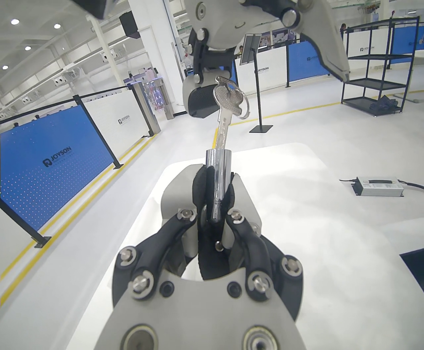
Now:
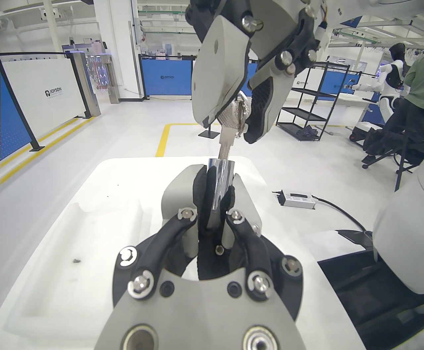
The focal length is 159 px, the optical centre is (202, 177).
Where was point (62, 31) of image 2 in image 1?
[121, 68]
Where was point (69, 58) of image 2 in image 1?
[131, 89]
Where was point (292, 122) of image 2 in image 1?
[363, 95]
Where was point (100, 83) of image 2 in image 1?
[157, 104]
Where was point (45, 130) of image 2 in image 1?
[122, 151]
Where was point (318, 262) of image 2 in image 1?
[401, 254]
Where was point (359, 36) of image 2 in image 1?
out of view
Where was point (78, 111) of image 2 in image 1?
[143, 131]
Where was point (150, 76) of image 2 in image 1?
hidden
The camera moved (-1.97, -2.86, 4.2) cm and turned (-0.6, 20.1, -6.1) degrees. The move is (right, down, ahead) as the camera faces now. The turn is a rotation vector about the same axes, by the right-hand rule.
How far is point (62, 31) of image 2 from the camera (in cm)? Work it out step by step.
Same point in image 1: (121, 68)
Lens distortion: too large to triangulate
Depth by eye: about 365.5 cm
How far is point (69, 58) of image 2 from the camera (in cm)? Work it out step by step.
Same point in image 1: (131, 89)
Lens distortion: too large to triangulate
Depth by eye: about 256.8 cm
